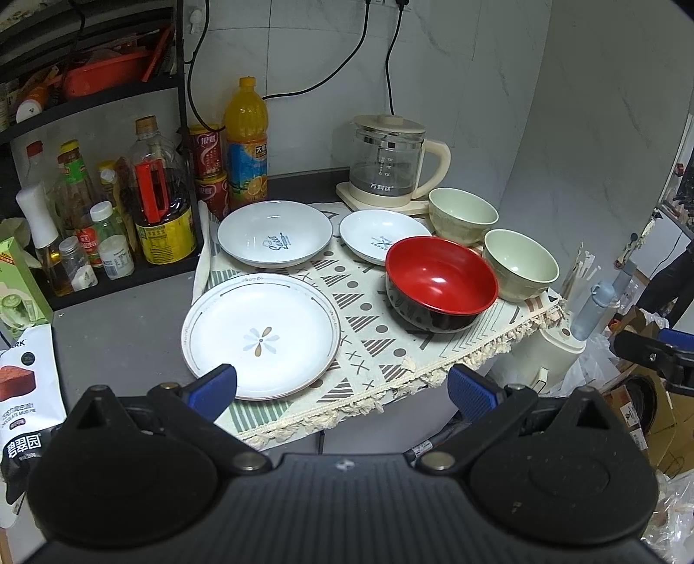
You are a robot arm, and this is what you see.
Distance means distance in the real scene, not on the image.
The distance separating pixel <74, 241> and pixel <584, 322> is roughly 48.9 inches.
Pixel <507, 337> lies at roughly 19.3 inches from the camera.
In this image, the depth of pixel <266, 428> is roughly 12.9 inches.
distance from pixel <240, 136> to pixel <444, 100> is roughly 23.0 inches
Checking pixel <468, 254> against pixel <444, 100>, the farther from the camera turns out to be pixel <444, 100>.
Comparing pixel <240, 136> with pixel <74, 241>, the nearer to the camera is pixel <74, 241>.
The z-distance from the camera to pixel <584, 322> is 30.7 inches.
